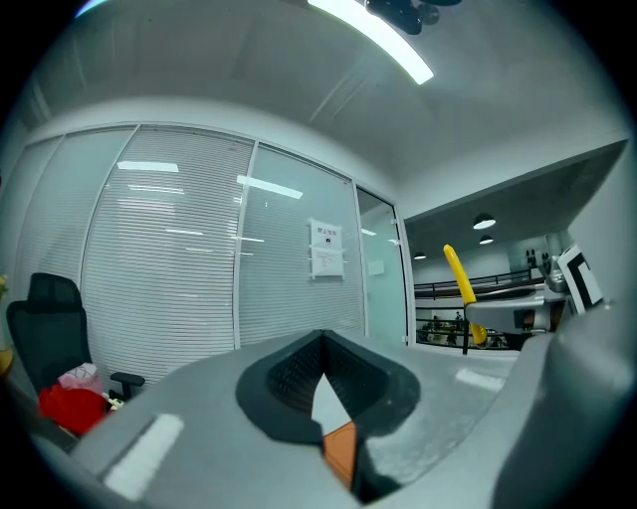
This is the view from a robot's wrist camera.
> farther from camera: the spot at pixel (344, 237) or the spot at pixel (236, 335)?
The spot at pixel (344, 237) is the farther one.
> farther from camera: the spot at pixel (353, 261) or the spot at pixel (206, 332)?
The spot at pixel (353, 261) is the farther one.
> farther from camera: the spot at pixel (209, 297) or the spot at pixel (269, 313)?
The spot at pixel (269, 313) is the farther one.
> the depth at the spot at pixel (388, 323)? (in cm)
That's 156.7 centimeters.
